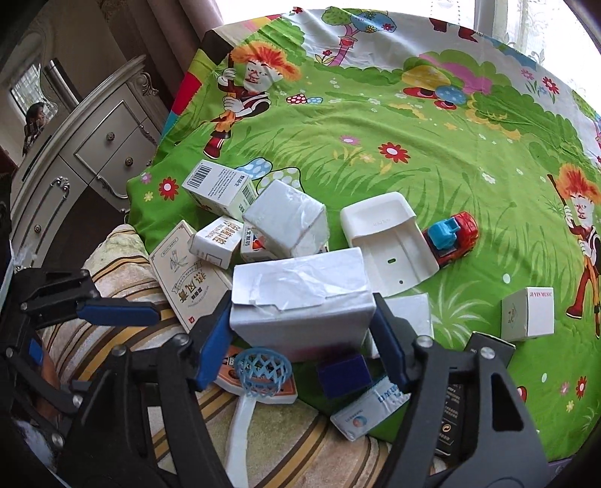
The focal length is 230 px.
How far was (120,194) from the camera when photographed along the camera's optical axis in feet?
1.803

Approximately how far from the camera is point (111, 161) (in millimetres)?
479

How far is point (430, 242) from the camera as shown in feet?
0.566

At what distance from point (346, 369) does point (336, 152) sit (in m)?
0.232

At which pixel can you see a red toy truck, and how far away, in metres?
[451,237], 0.150 metres

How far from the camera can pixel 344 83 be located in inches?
13.53

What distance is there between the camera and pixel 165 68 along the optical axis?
444 mm

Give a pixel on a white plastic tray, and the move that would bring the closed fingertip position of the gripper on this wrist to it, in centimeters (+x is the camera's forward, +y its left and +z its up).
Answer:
(387,240), offset (6.6, -7.2, 3.0)

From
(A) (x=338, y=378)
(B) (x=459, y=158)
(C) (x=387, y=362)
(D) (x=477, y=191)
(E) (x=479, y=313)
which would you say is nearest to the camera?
(C) (x=387, y=362)

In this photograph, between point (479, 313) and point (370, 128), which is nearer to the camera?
point (479, 313)

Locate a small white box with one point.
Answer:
[528,314]

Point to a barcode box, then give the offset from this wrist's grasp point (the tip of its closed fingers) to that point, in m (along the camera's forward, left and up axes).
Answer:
(220, 188), offset (0.081, 0.081, 0.080)

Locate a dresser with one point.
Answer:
(94, 158)

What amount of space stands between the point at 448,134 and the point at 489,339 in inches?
10.58

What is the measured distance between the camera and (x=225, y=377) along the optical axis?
12.1 centimetres

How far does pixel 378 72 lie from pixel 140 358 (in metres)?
0.479

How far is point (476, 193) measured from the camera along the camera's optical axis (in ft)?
0.665

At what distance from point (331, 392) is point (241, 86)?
0.425 meters

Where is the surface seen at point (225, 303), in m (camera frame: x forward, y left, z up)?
(0.100, 0.037, -0.032)

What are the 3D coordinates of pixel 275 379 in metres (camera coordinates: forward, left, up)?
(0.108, 0.016, -0.080)

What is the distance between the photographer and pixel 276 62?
0.333 meters

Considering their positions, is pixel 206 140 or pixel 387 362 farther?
pixel 206 140

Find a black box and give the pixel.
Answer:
[462, 405]
